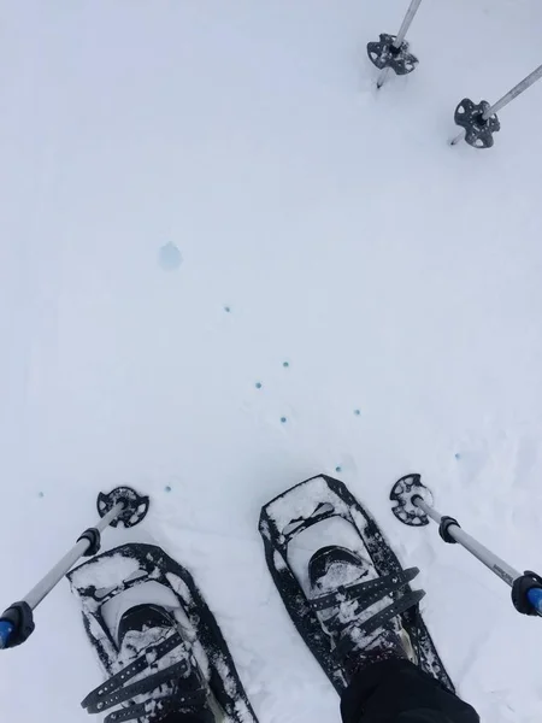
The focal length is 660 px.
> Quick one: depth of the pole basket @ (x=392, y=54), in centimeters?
130.1 centimeters
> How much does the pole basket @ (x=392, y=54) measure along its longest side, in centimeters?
10.4 centimeters
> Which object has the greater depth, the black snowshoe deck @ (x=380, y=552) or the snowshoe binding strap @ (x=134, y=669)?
the black snowshoe deck
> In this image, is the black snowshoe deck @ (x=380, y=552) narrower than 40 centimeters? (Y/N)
Y
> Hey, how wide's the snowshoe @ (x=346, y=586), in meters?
0.209 meters
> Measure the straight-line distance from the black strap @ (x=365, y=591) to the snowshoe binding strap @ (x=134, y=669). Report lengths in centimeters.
38.4 centimeters
